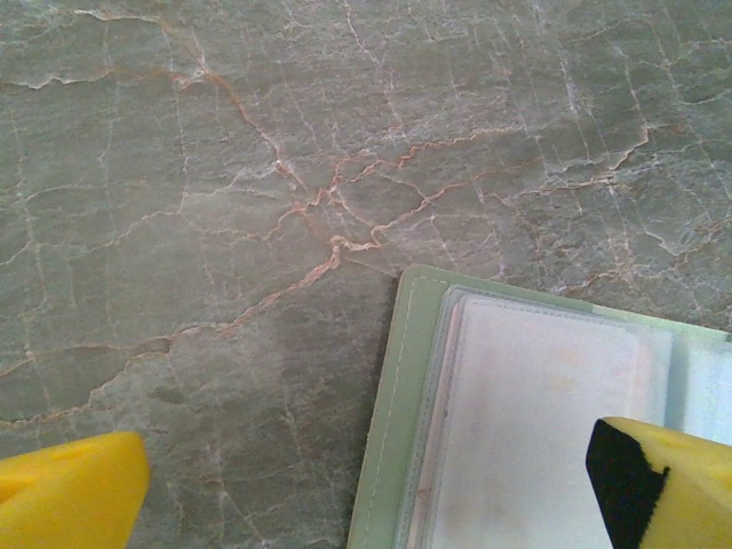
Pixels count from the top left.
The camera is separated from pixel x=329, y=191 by 133 mm.
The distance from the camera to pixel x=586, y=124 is 142 mm.
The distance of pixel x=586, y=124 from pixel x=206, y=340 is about 133 mm.
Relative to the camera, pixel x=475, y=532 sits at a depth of 126 mm.
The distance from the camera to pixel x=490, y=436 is 129 mm.
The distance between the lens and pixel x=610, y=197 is 140 mm.
